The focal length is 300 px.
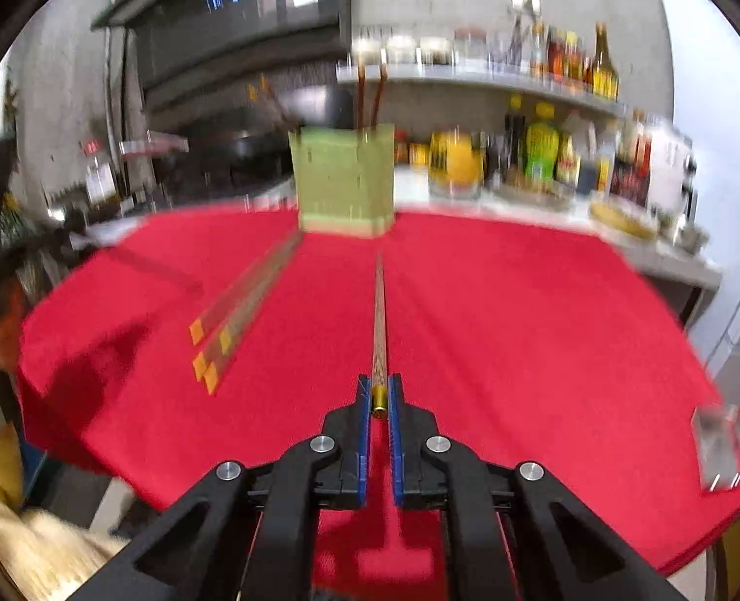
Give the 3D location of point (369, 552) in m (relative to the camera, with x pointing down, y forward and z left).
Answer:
(0.120, 0.108, 0.001)

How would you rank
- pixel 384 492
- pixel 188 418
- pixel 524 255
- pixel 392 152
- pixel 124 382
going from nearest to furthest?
1. pixel 384 492
2. pixel 188 418
3. pixel 124 382
4. pixel 524 255
5. pixel 392 152

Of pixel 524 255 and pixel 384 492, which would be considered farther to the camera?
pixel 524 255

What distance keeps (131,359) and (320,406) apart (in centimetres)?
19.8

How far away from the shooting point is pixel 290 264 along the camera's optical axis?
0.340m

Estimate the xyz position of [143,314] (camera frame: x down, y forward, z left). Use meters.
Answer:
(0.013, 0.275, 0.260)

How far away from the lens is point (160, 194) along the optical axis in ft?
2.663

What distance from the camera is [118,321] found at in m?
0.264

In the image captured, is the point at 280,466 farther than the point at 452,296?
No

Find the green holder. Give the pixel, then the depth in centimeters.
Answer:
[345,186], 38.4 centimeters

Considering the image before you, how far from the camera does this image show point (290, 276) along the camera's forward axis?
0.320 meters

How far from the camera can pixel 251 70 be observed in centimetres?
71.3

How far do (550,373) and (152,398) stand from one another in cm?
30.6

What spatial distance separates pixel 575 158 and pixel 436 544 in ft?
2.922

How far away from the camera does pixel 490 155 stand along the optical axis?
430 millimetres

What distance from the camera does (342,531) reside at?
118 millimetres

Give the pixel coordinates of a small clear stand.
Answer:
[713, 446]

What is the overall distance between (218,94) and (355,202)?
0.890m

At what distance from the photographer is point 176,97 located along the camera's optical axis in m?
0.774
